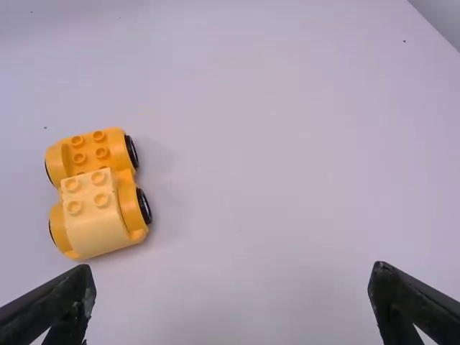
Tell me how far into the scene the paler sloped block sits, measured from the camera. roughly 0.171 metres
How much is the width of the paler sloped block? roughly 0.053 metres
